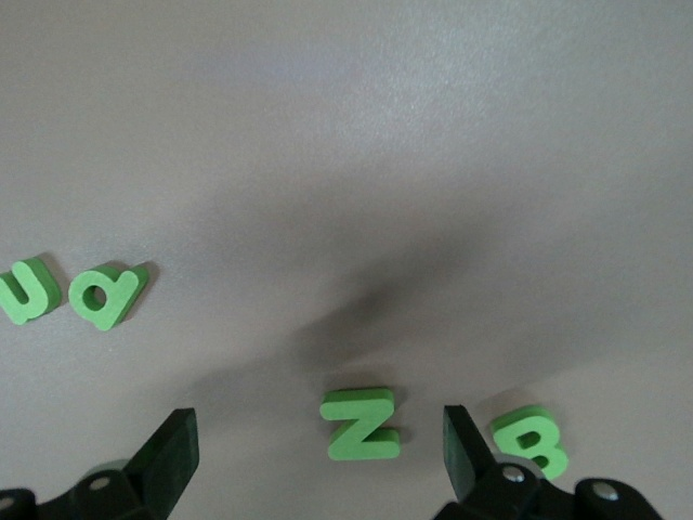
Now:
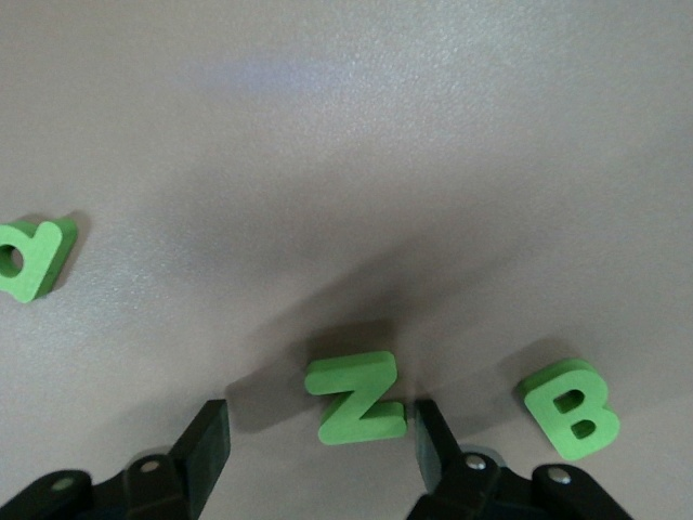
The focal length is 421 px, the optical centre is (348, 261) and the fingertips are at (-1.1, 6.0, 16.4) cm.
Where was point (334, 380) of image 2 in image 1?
[344, 409]
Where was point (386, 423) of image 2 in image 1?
[383, 446]
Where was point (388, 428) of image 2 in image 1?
[384, 450]
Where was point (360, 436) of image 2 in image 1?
[361, 455]
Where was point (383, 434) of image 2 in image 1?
[380, 455]
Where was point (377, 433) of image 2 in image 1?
[375, 454]
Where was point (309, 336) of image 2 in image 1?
[325, 371]
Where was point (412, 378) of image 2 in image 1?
[406, 412]
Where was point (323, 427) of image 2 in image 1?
[331, 446]
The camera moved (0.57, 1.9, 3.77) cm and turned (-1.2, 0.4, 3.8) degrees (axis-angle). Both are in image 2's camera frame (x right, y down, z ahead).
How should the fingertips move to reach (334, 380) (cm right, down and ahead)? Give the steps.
Match in image 1: (344, 409)
Lens distortion: small
With the camera's turn undone = (344, 409) rotated by (1.2, -0.4, -3.8) degrees = (351, 399)
Shift in y = 399 − 380 = 19 px
Pixels from centre = 399 − 261 = 138 px
Depth = (focal length × move down − pixels from centre × move ahead) ÷ shift = (421 × 1.9 − 138 × 3.77) ÷ 19 = (799.9 − 520.26) ÷ 19 = 279.64 ÷ 19 = 14.7 cm
Right of the camera = (x − centre x) × depth ÷ focal length = (334 − 348) × 14.7 ÷ 421 = -0.5 cm
Down from the camera = (y − centre y) × depth ÷ focal length = (380 − 261) × 14.7 ÷ 421 = 4.2 cm
From the fingertips = (right, down, depth) − fingertips = (-0.5, 4.2, 14.7) − (-1.1, 6.0, 16.4) = (0.6, -1.8, -1.7) cm
Would closing now pinch that exact spot? no
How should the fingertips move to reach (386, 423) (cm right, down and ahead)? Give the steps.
Match in image 1: (383, 446)
Lens distortion: small
With the camera's turn undone = (383, 446) rotated by (1.2, -0.4, -3.8) degrees = (392, 433)
Shift in y = 433 − 423 = 10 px
Pixels from centre = 433 − 261 = 172 px
Depth = (focal length × move down − pixels from centre × move ahead) ÷ shift = (421 × 1.9 − 172 × 3.77) ÷ 10 = (799.9 − 648.44) ÷ 10 = 151.46 ÷ 10 = 15.1 cm
Right of the camera = (x − centre x) × depth ÷ focal length = (386 − 348) × 15.1 ÷ 421 = 1.4 cm
Down from the camera = (y − centre y) × depth ÷ focal length = (423 − 261) × 15.1 ÷ 421 = 5.8 cm
From the fingertips = (right, down, depth) − fingertips = (1.4, 5.8, 15.1) − (-1.1, 6.0, 16.4) = (2.5, -0.2, -1.3) cm
Would closing now pinch that exact spot? maybe
